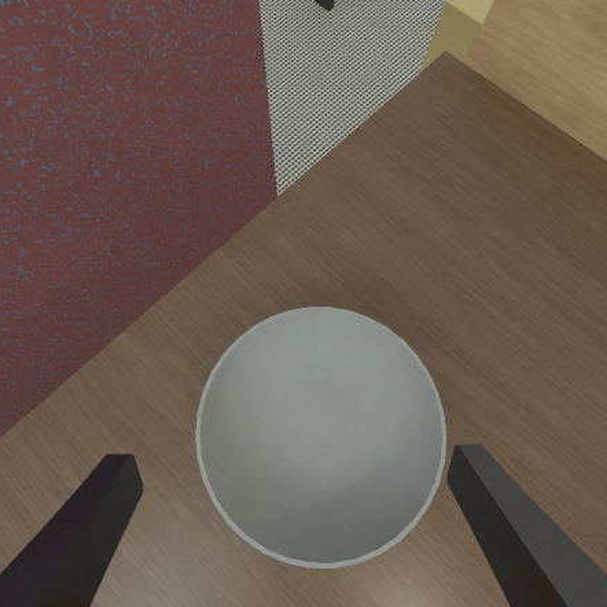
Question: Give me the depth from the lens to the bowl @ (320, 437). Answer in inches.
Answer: About 9.6 inches

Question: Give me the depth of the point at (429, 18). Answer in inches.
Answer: About 71.1 inches

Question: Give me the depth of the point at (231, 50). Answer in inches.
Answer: About 22.6 inches

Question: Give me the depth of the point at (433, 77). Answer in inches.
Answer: About 14.9 inches

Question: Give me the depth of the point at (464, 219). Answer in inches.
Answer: About 12.6 inches

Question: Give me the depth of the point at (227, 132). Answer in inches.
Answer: About 26.9 inches

